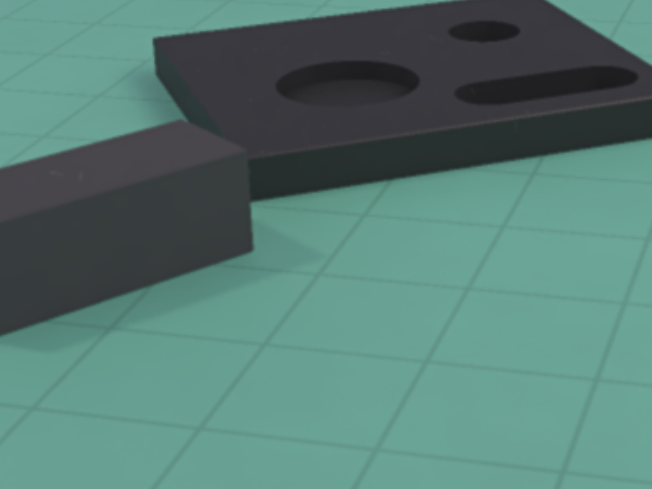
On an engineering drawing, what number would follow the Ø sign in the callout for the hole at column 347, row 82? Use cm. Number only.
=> 5
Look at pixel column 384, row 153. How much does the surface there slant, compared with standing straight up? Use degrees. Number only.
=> 0
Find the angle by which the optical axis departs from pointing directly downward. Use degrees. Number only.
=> 66
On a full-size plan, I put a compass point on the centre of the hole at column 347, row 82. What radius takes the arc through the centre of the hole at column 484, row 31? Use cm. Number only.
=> 7
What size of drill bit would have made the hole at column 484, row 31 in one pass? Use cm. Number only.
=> 3
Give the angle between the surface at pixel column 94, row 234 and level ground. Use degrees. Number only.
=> 90
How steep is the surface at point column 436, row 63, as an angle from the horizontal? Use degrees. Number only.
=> 0
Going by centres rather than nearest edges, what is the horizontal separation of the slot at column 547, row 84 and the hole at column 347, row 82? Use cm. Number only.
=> 7
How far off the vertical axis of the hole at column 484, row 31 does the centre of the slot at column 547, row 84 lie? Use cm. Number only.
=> 7
